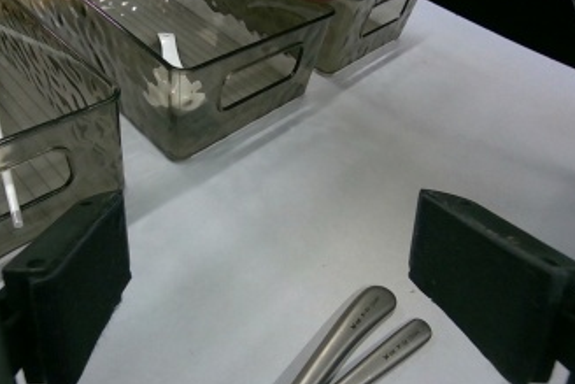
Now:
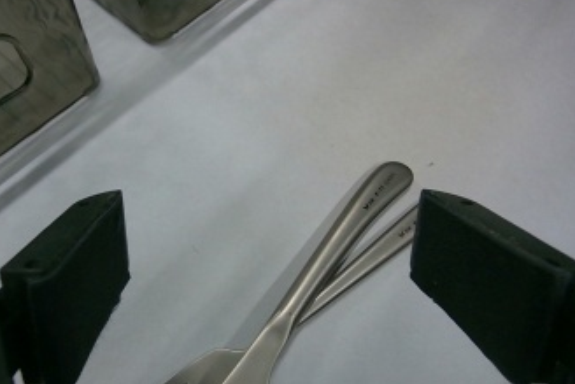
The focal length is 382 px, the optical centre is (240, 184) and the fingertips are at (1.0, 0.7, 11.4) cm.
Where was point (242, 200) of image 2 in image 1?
[240, 309]
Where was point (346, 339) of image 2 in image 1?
out of view
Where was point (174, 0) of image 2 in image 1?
[198, 128]
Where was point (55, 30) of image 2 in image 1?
[98, 146]
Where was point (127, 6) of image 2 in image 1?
[157, 128]
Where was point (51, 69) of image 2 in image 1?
[88, 176]
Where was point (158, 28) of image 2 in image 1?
[181, 149]
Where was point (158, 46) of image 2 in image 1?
[178, 163]
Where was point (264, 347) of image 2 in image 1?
out of view
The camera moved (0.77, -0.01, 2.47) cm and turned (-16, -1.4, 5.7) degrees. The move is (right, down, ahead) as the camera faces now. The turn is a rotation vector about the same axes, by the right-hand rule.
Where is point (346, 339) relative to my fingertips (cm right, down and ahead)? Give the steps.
Same point in image 1: out of view, so can't triangulate
Estimated depth ≈ 17.0 cm
Right of the camera = (x − centre x) × depth / focal length = (346 − 240) × 17.0 / 382 = 4.7 cm
Down from the camera = (y − centre y) × depth / focal length = (339 − 184) × 17.0 / 382 = 6.9 cm
Offset = (right, down, depth) − fingertips = (4.7, 6.9, 17.0) − (1.0, 0.7, 11.4) = (3.7, 6.2, 5.6) cm
If I closed now, would that point be between the fingertips? no
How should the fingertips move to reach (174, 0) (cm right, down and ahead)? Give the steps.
Same point in image 1: (198, 128)
Lens distortion: small
Without the rotation = (198, 128) rotated by (16, 1.4, -5.7) degrees = (193, 16)
Disparity in x = 193 − 174 = 19 px
Pixels from centre = 193 − 240 = -47 px
Depth = (focal length × move right − pixels from centre × move ahead) / disparity = (382 × 0.77 − (-47) × 2.47) / 19 = (294.14 − (-116.09)) / 19 = 410.23 / 19 = 21.6 cm
Right of the camera = (x − centre x) × depth / focal length = (174 − 240) × 21.6 / 382 = -3.7 cm
Down from the camera = (y − centre y) × depth / focal length = (0 − 184) × 21.6 / 382 = -10.4 cm
Offset = (right, down, depth) − fingertips = (-3.7, -10.4, 21.6) − (1.0, 0.7, 11.4) = (-4.7, -11.1, 10.2) cm
If I closed now, would that point be between the fingertips? no
